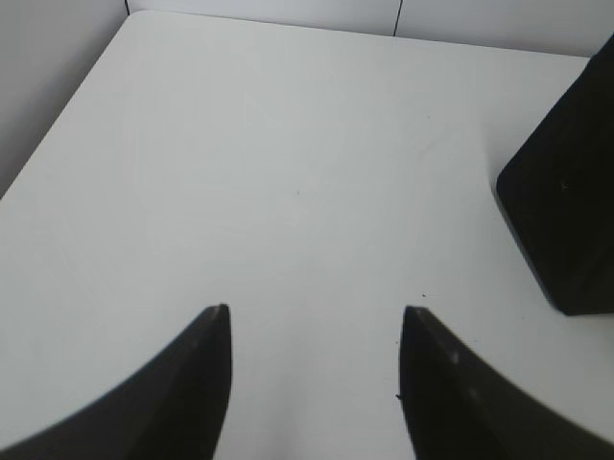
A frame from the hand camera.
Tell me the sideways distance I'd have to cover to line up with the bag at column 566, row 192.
20.3 centimeters to the right
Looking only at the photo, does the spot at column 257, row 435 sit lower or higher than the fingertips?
lower
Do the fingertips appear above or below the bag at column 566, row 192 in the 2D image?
below
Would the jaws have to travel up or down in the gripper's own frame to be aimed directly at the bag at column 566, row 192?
down
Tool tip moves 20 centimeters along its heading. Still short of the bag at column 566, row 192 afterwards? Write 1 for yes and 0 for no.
1
